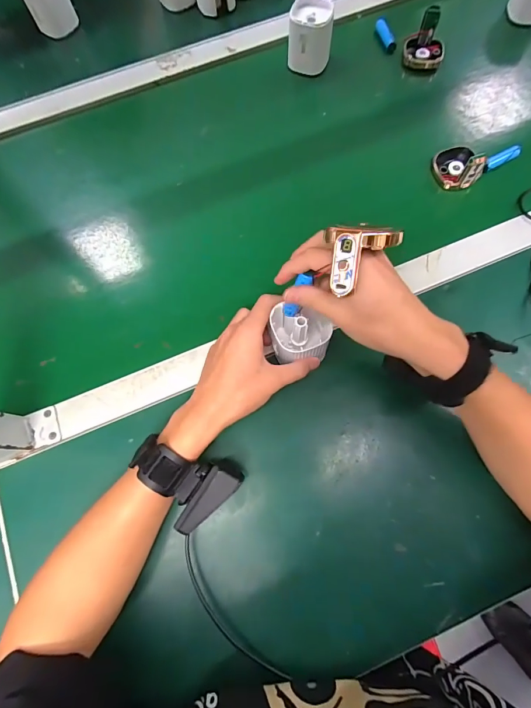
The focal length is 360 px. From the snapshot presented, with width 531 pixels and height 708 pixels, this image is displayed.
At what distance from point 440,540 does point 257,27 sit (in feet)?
2.385

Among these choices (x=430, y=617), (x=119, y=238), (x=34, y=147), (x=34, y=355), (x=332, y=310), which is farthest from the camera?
(x=34, y=147)

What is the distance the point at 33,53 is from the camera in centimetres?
55.4

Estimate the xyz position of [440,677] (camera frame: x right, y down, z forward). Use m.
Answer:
(0.144, 0.266, 0.297)

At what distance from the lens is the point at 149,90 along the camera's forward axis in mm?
525

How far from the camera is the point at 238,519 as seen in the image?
0.353 metres

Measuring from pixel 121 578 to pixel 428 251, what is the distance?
467 mm

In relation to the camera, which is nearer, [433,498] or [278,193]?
[433,498]

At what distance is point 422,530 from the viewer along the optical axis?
0.348 meters

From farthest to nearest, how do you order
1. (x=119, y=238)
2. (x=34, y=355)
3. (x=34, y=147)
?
(x=34, y=147)
(x=119, y=238)
(x=34, y=355)

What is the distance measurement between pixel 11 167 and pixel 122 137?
0.161m

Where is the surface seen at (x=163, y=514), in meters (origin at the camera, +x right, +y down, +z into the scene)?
(-0.092, 0.143, 0.324)

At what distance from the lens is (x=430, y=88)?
1.728 feet

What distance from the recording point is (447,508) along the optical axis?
35.2 cm

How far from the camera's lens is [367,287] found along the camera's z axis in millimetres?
274

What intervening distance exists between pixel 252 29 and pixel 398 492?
675mm

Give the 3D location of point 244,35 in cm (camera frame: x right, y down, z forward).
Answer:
(-3.1, -48.2, 54.9)

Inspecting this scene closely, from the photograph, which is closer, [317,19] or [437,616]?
[437,616]

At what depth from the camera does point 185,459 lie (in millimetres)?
308

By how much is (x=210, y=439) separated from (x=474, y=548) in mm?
270

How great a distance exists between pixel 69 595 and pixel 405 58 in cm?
74.8

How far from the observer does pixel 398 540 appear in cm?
34.7
